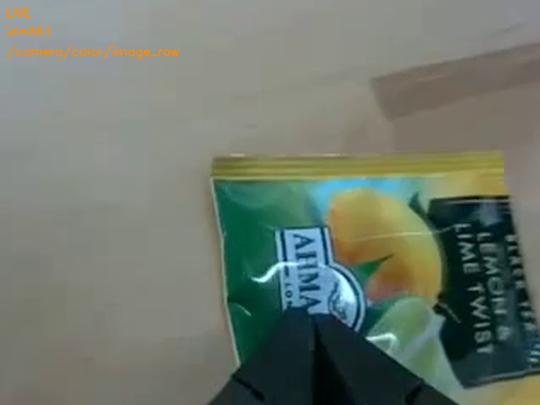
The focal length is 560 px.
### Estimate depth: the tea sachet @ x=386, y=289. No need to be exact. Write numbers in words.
Five inches.

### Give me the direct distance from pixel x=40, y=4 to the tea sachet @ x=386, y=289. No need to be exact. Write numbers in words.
Four inches.

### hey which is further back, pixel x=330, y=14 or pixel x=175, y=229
Pixel x=330, y=14.

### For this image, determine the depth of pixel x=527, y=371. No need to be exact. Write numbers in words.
Five inches.

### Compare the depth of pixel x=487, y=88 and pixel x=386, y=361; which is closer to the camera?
Pixel x=386, y=361.

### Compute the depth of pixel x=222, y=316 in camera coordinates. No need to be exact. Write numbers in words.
Four inches.

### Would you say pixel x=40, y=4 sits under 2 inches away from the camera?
No.

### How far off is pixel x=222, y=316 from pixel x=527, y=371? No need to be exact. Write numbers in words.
Three inches.

